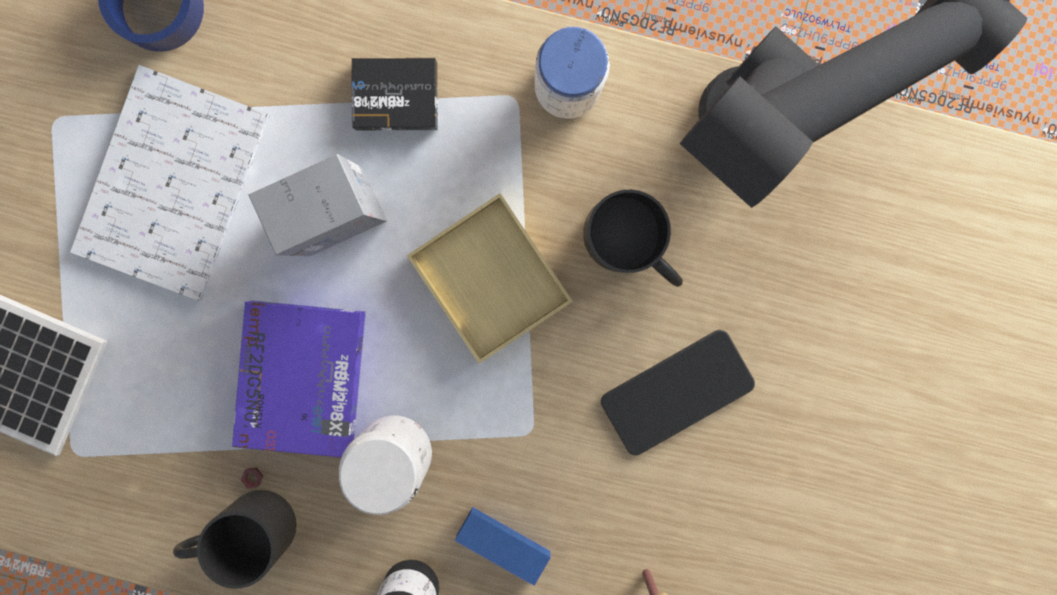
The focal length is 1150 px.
> Distance between the phone at <677, 392> and the book at <170, 183> please
Report lengths in m.
Best guess: 0.571 m.
> Quick one: depth of the spot at pixel <570, 414>? Report lengths in m.
1.207 m from the camera.
> If I'm looking through this camera, how far away is the mug at <630, 234>? Report lengths in m.
Its depth is about 1.197 m.
> Pick the farther one: the spot at pixel <297, 354> or the spot at pixel <949, 76>.
The spot at pixel <949, 76> lies farther out.
> What's the depth to the phone at <677, 392>? Report lengths in m.
Close to 1.198 m.
> If I'm looking through this camera, how far away is the book at <170, 183>? Report lengths in m.
Maybe 1.189 m.
> Range to the jar at <385, 465>? Report lengths in m.
1.071 m, roughly.
> The spot at pixel <754, 524> is how far from the camera? Report lengths in m.
1.211 m or so.
